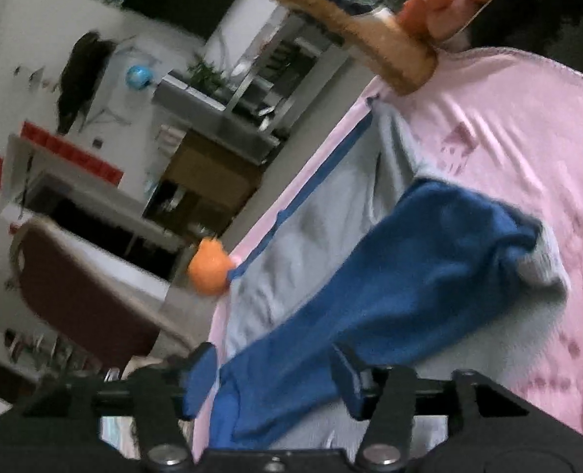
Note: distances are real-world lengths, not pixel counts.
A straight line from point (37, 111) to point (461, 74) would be 3.20 meters long.
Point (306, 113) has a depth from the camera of 2.41 meters.
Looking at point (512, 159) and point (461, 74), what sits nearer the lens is point (512, 159).
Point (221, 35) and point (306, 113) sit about 0.80 meters from each other.
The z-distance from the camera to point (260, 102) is 2.40 meters.
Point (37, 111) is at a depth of 2.39 meters.
